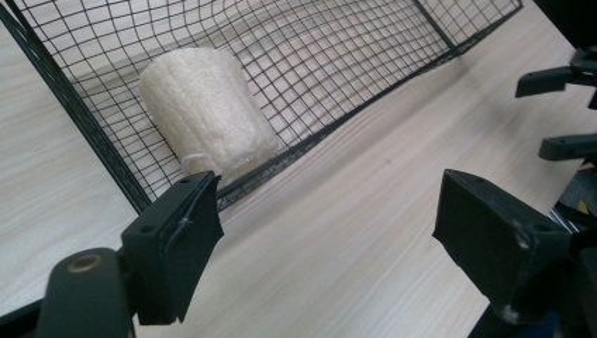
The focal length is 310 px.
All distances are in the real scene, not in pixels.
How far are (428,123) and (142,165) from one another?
0.860 ft

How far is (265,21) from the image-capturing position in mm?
281

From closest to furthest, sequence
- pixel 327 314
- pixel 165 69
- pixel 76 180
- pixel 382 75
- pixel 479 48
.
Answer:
pixel 165 69 → pixel 76 180 → pixel 327 314 → pixel 382 75 → pixel 479 48

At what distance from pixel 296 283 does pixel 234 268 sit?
0.046m

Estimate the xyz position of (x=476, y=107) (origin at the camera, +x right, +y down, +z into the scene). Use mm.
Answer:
(198, -68, 338)

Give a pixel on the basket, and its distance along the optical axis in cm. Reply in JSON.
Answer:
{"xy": [366, 85], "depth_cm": 29.6}

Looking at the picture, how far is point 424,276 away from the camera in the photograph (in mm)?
254

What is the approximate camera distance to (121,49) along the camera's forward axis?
0.757ft

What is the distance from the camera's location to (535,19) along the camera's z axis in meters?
0.434

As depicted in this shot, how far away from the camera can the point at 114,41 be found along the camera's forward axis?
231mm

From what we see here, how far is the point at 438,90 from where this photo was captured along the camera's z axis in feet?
1.073

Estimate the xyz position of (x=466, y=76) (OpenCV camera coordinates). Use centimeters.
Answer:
(19.2, -10.6, 34.8)

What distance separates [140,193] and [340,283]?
156mm

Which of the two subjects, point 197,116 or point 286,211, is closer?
point 197,116

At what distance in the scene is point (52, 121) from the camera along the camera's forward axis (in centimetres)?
20.2

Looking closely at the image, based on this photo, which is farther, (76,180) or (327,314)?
(327,314)

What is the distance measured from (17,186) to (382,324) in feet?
0.861

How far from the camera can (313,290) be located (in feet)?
0.730

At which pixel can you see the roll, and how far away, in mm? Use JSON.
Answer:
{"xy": [207, 117], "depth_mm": 171}
